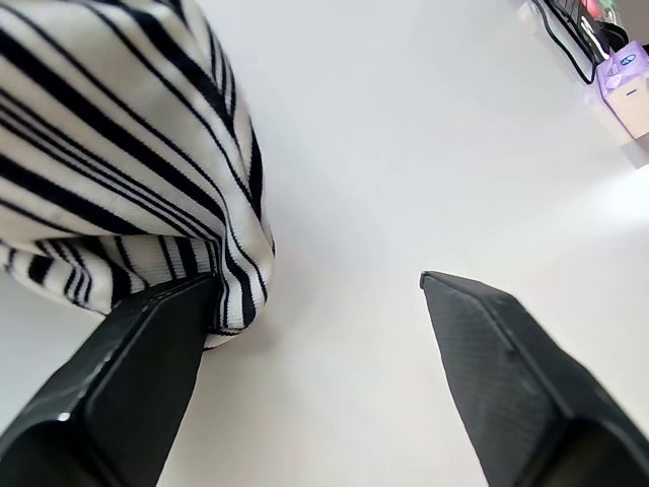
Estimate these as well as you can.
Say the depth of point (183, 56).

6.4cm.

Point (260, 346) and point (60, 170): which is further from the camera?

Point (260, 346) is farther.

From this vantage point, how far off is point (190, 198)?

That's 7.8cm.

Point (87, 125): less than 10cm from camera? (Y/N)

Y

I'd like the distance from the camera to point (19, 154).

Somewhere near 6.1cm.

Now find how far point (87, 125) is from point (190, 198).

That's roughly 2.4cm.

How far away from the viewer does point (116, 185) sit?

7.2cm from the camera.

